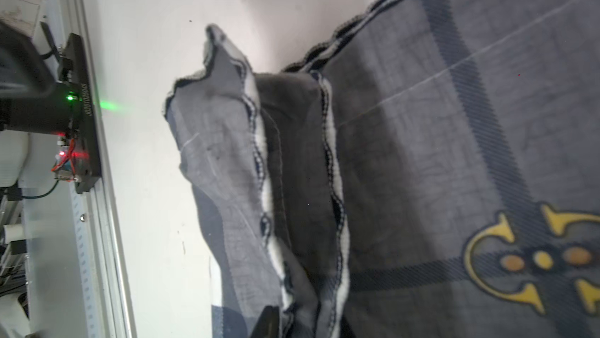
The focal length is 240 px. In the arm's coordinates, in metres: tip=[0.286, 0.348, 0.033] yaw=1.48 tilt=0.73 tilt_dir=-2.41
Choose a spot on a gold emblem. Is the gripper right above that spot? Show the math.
Gold emblem: at (543, 259)
Spot straight below the gripper: (326, 294)
Gap right in the picture: about 0.076 m
Gap up in the picture: about 0.029 m
Picture right, in the arm's axes = (cos(yaw), sin(yaw)) = (cos(1.48), sin(1.48)) = (0.091, 0.996)
Picture up, in the arm's axes = (-sin(yaw), cos(yaw)) = (-0.996, 0.091)
Move = gap right * picture right + gap up * picture up = 0.076 * (0.091, 0.996) + 0.029 * (-0.996, 0.091) = (-0.022, 0.078) m
Goal = tip + move = (0.286, 0.348) + (-0.022, 0.078) = (0.264, 0.426) m
Distance to move = sqrt((-0.022)^2 + 0.078^2) = 0.081 m
Lined up (within 0.02 m)? 0.081 >= 0.02, so no
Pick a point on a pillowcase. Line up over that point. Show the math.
Pillowcase: at (432, 155)
Spot straight below the gripper: (326, 294)
Gap right in the picture: about 0.046 m
Gap up in the picture: about 0.060 m
Picture right, in the arm's axes = (cos(yaw), sin(yaw)) = (cos(1.48), sin(1.48)) = (0.091, 0.996)
Picture up, in the arm's axes = (-sin(yaw), cos(yaw)) = (-0.996, 0.091)
Move = gap right * picture right + gap up * picture up = 0.046 * (0.091, 0.996) + 0.060 * (-0.996, 0.091) = (-0.056, 0.051) m
Goal = tip + move = (0.286, 0.348) + (-0.056, 0.051) = (0.230, 0.399) m
Distance to move = sqrt((-0.056)^2 + 0.051^2) = 0.076 m
Lined up already (within 0.02 m)? 0.076 >= 0.02, so no
